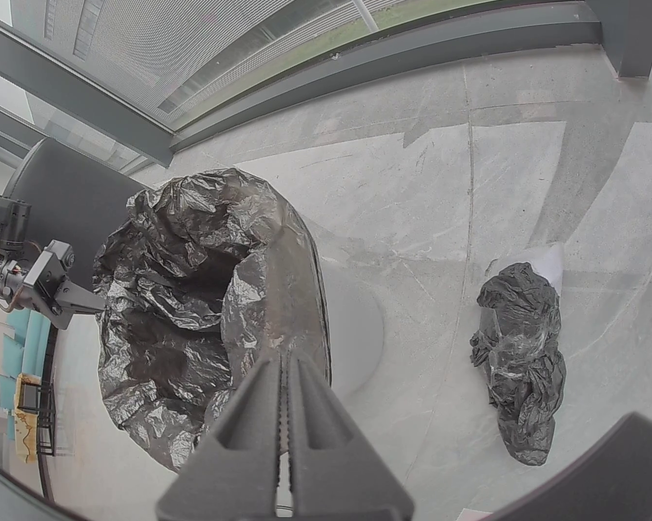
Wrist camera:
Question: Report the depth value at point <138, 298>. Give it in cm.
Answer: 20.3 cm

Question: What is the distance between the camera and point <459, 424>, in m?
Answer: 0.254 m

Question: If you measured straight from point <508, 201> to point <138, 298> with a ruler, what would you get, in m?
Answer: 0.431 m

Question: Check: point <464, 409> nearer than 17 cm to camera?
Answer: no

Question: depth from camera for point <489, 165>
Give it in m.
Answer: 0.300 m

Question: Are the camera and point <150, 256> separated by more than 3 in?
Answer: yes

